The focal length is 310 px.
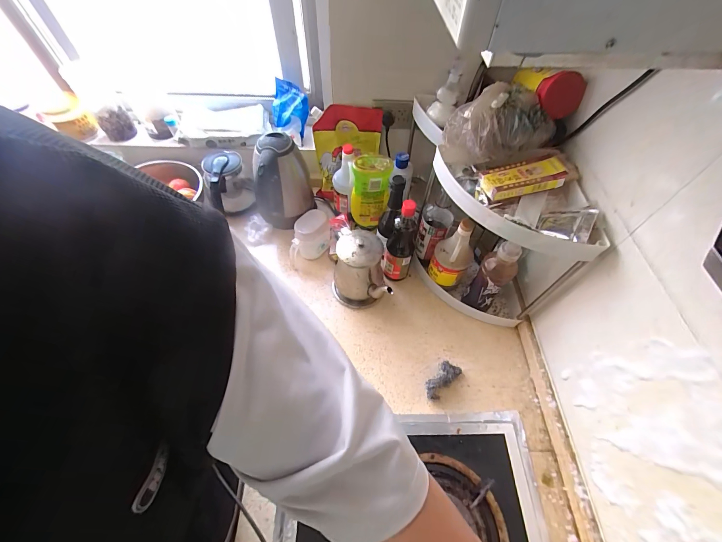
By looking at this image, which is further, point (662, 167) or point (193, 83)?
point (193, 83)

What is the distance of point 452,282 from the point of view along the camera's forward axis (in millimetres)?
731

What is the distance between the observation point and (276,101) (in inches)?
34.58

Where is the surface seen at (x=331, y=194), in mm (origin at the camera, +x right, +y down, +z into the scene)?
(-88, -230, 922)

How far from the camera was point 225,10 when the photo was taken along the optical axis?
0.795 m

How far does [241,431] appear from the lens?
0.768ft

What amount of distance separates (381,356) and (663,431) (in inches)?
17.93

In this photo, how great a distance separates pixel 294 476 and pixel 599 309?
0.529m

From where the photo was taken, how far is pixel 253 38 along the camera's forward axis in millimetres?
820

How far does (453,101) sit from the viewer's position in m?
0.680

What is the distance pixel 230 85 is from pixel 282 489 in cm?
102.8

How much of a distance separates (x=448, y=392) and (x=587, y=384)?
247 millimetres

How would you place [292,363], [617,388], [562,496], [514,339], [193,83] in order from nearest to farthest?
1. [292,363]
2. [617,388]
3. [562,496]
4. [514,339]
5. [193,83]

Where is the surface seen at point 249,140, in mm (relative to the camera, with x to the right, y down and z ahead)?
(-318, -373, 885)

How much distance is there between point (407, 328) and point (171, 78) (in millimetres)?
989

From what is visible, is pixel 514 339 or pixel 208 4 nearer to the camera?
pixel 514 339

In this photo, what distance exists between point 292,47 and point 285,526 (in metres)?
1.126

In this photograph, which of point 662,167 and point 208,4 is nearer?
point 662,167

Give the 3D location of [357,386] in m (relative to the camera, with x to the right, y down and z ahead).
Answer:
(-0.003, 0.100, 0.266)

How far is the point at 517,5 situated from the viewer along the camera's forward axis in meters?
0.252

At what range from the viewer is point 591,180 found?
525 millimetres

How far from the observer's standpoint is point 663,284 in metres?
0.408

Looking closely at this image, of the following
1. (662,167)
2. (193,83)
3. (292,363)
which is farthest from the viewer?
(193,83)
